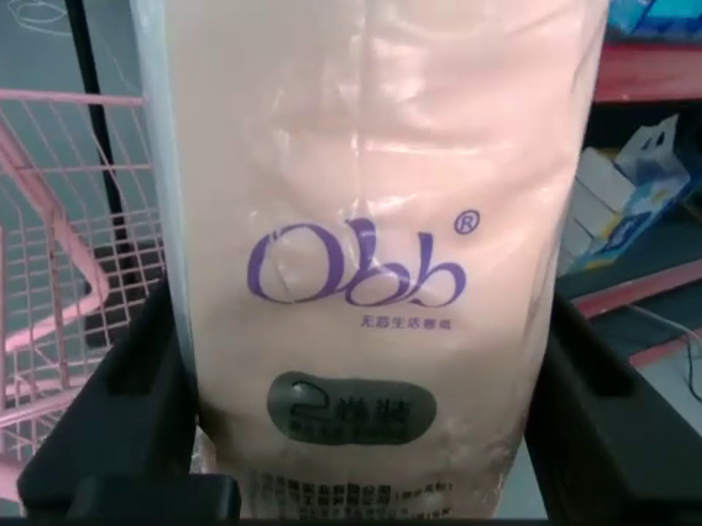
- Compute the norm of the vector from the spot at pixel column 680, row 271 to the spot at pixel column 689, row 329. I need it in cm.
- 63.4 centimeters
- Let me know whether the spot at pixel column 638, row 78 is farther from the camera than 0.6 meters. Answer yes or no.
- no
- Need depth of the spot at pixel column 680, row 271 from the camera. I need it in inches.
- Maybe 39.0 inches.
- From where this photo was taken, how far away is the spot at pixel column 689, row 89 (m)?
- It's roughly 0.419 meters from the lens.
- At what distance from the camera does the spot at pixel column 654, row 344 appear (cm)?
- 142.1 centimeters or so.
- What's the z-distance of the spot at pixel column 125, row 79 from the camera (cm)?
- The depth is 179.1 centimeters.
